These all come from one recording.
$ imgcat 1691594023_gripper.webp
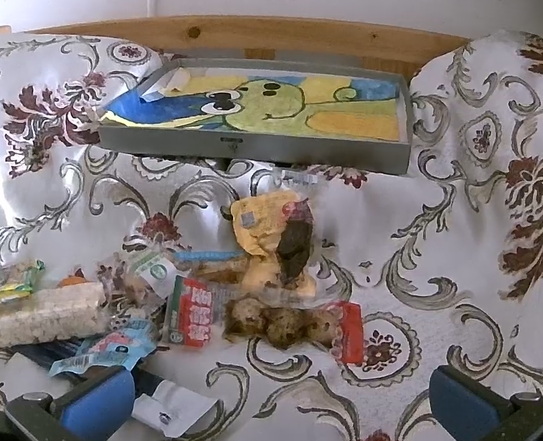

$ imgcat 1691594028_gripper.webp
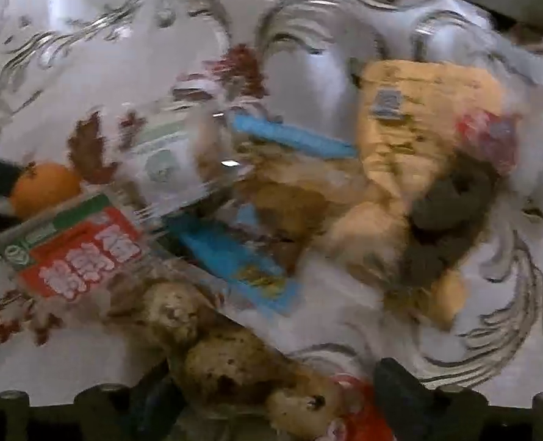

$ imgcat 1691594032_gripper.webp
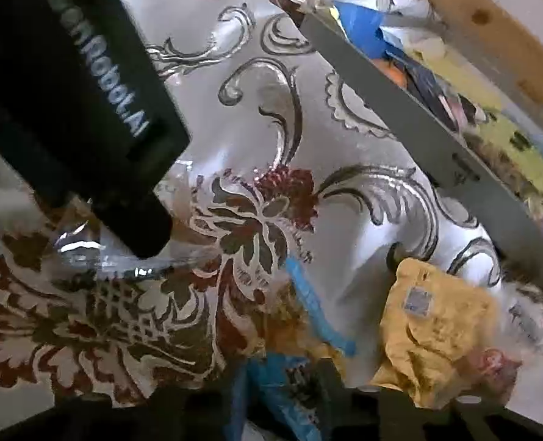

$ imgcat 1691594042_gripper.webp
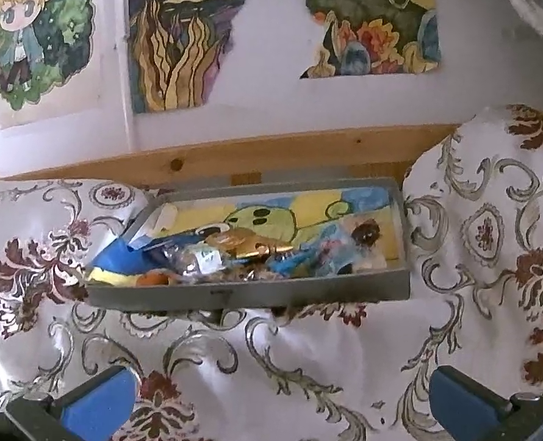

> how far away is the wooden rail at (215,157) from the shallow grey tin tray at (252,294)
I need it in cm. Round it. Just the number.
32
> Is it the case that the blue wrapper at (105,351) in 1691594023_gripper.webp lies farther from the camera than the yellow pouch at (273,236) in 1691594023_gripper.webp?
No
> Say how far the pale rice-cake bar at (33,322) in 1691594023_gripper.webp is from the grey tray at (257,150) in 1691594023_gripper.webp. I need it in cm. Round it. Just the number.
28
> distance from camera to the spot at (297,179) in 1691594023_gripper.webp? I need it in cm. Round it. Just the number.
43
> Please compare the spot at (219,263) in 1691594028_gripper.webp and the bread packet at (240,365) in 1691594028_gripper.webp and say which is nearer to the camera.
bread packet at (240,365) in 1691594028_gripper.webp
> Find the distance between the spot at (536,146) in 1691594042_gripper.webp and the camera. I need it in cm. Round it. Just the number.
47
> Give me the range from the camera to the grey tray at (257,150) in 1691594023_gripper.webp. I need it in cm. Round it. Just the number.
48
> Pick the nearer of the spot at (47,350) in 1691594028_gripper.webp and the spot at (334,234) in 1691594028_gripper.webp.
spot at (47,350) in 1691594028_gripper.webp
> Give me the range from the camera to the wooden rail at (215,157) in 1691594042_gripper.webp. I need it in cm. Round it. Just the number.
71
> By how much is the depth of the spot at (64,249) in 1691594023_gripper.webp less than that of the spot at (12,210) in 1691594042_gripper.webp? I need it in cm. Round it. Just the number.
15
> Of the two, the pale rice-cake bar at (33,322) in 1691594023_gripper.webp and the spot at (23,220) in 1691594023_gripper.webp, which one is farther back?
spot at (23,220) in 1691594023_gripper.webp
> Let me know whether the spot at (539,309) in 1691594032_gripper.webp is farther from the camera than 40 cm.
No
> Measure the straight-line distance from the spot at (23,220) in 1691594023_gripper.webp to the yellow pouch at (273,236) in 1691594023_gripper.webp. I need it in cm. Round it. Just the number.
27
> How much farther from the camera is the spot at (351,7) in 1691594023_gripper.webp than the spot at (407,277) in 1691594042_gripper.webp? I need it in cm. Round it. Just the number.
31
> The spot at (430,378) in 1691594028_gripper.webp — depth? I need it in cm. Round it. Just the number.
15
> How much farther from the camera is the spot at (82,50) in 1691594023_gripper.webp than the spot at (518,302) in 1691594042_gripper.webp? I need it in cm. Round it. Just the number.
23
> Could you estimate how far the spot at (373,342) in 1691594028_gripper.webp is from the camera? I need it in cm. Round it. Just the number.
16
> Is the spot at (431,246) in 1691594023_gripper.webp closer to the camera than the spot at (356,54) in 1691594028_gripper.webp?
No
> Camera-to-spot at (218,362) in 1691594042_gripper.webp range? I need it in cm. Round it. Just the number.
38
